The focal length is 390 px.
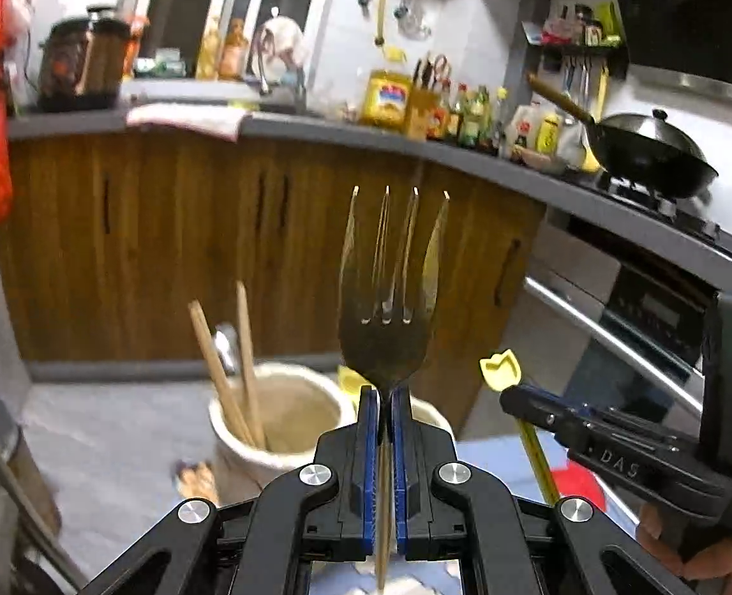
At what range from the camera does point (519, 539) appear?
5.9 cm

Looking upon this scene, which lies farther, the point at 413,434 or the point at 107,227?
the point at 107,227

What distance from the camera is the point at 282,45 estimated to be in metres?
1.07

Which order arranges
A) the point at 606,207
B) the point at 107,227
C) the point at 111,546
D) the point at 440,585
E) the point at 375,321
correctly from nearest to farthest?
the point at 375,321
the point at 440,585
the point at 606,207
the point at 111,546
the point at 107,227

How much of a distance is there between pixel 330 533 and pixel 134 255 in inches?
40.49

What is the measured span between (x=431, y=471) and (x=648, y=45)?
127.4 centimetres

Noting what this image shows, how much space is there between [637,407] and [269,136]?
0.96m

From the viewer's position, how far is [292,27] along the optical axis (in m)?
1.06

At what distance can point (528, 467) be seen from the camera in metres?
0.39

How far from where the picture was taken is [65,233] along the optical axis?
783 mm

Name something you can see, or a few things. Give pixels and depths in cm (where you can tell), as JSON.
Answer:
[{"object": "gold fork", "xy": [390, 288]}, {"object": "cream ceramic utensil holder", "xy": [284, 435], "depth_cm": 25.9}]

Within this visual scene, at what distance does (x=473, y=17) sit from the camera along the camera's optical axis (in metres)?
1.18

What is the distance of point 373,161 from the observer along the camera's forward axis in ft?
3.38

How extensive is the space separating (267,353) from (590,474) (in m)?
0.99

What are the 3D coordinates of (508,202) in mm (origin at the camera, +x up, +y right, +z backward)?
(199, 297, -768)

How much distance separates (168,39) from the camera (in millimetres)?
1156

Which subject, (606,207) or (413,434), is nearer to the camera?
(413,434)

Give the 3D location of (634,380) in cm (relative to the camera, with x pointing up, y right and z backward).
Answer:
(-13.0, 41.8, -50.0)
